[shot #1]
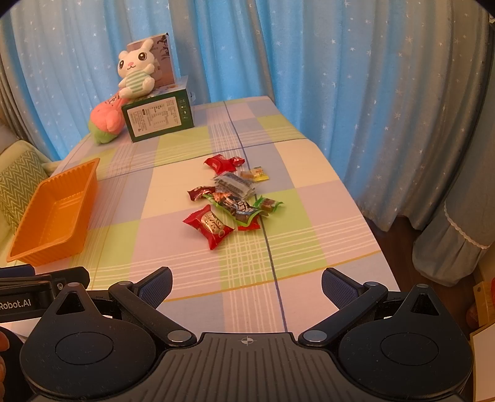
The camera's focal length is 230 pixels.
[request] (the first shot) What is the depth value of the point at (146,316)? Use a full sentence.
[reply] The camera sees the point at (146,316) at a depth of 6.4 centimetres.
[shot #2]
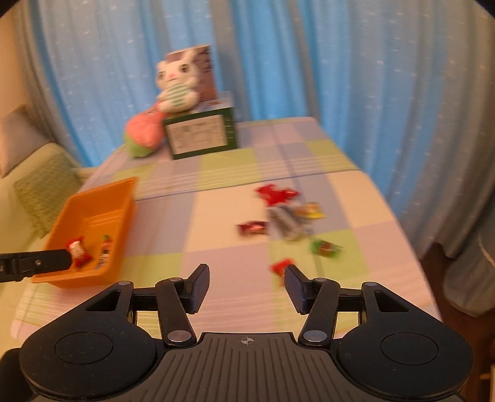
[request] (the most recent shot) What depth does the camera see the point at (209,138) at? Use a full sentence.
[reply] The image puts the point at (209,138) at a depth of 61.6 centimetres.
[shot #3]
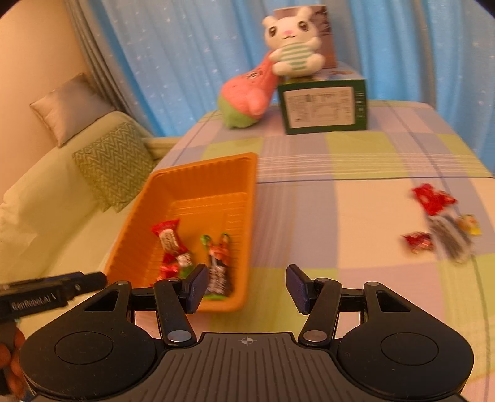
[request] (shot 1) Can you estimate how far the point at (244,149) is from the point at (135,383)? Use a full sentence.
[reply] The point at (244,149) lies at a distance from the point at (135,383) of about 53.2 centimetres.
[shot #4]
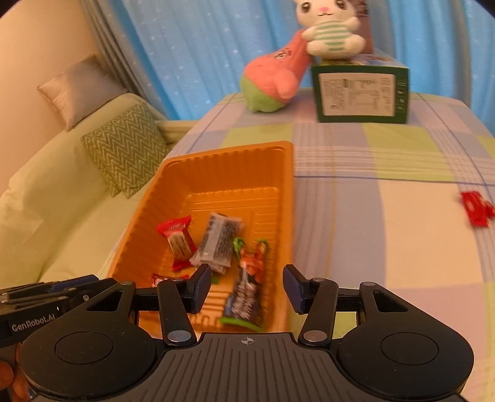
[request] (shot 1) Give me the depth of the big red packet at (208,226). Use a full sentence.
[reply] The big red packet at (208,226) appears at a camera distance of 33.6 centimetres.
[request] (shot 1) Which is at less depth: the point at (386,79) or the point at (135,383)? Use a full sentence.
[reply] Of the point at (386,79) and the point at (135,383), the shallower in depth is the point at (135,383).
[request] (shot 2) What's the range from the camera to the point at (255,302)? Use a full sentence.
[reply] In camera coordinates, the point at (255,302) has a depth of 30.5 centimetres.
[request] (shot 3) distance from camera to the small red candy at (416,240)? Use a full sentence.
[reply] The distance from the camera to the small red candy at (416,240) is 24.7 centimetres.
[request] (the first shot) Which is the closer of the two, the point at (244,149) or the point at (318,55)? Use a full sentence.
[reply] When the point at (244,149) and the point at (318,55) are compared by distance to the camera, the closer is the point at (244,149).
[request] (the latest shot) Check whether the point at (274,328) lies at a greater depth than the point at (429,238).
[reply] no
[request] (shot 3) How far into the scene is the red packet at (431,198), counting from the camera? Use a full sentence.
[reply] The depth of the red packet at (431,198) is 27.6 centimetres.
